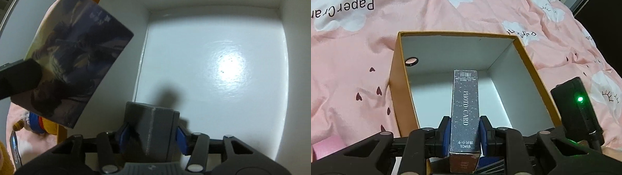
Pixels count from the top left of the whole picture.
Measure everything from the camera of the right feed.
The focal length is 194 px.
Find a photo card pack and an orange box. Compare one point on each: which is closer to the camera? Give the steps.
Photo card pack: pixel (464, 108), depth ≈ 14.6 cm
Orange box: pixel (404, 98), depth ≈ 21.8 cm
Compare the depths: 14.6 < 21.8
Answer: photo card pack
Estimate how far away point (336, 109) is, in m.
0.230
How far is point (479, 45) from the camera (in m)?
0.328
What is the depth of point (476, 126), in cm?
13.5
